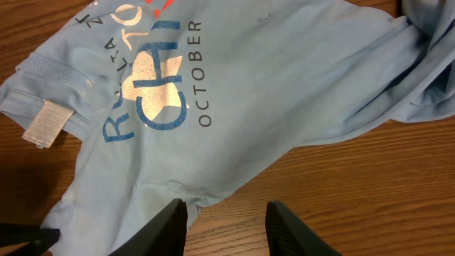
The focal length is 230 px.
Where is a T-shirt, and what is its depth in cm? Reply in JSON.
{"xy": [204, 84], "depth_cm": 26.8}
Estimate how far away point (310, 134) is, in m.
0.265
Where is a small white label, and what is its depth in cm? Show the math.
Location: (54, 114)
Endpoints: (35, 143), (60, 105)
Apparent size = sqrt((60 - 35)**2 + (143 - 105)**2) = 45 px
Actual size ~ 5.2 cm
Distance from the camera = focal length * actual size / apparent size = 230 * 5.2 / 45 = 26.6 cm
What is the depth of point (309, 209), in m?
0.267
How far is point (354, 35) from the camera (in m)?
0.261
